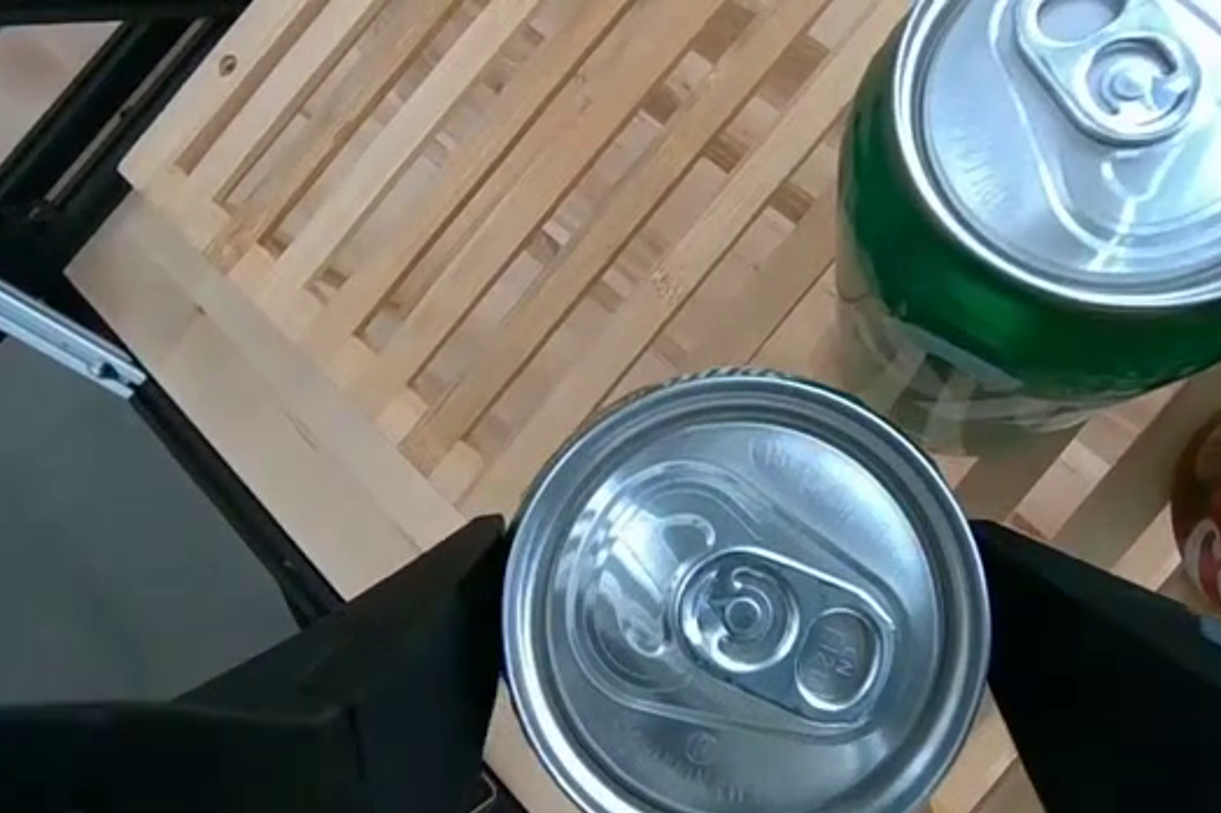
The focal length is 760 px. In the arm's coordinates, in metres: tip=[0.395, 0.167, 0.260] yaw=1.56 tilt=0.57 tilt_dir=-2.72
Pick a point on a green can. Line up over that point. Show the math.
Green can: pixel (1089, 213)
Going straight down, the gripper lands at: (756, 547)
Error right in the image: about 0.043 m
Error up in the image: about 0.038 m
Image right, in the arm's axes = (cos(yaw), sin(yaw)) = (cos(1.56), sin(1.56)) = (0.011, 1.000)
Image up, in the arm's axes = (-sin(yaw), cos(yaw)) = (-1.000, 0.011)
Move = error right * image right + error up * image up = 0.043 * (0.011, 1.000) + 0.038 * (-1.000, 0.011) = (-0.038, 0.043) m
Target = tip + move = (0.395, 0.167) + (-0.038, 0.043) = (0.357, 0.210) m
Distance to move = sqrt((-0.038)^2 + 0.043^2) = 0.057 m
Lined up before the move (within 0.02 m)? 0.057 >= 0.02, so no
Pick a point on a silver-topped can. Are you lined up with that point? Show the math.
Silver-topped can: pixel (739, 592)
Going straight down, the gripper lands at: (756, 547)
Error right in the image: about 0.002 m
Error up in the image: about -0.005 m
Image right, in the arm's axes = (cos(yaw), sin(yaw)) = (cos(1.56), sin(1.56)) = (0.011, 1.000)
Image up, in the arm's axes = (-sin(yaw), cos(yaw)) = (-1.000, 0.011)
Move = error right * image right + error up * image up = 0.002 * (0.011, 1.000) + (-0.005) * (-1.000, 0.011) = (0.005, 0.002) m
Target = tip + move = (0.395, 0.167) + (0.005, 0.002) = (0.400, 0.169) m
Distance to move = sqrt(0.005^2 + 0.002^2) = 0.005 m
Lined up (within 0.02 m)? 0.005 < 0.02, so yes
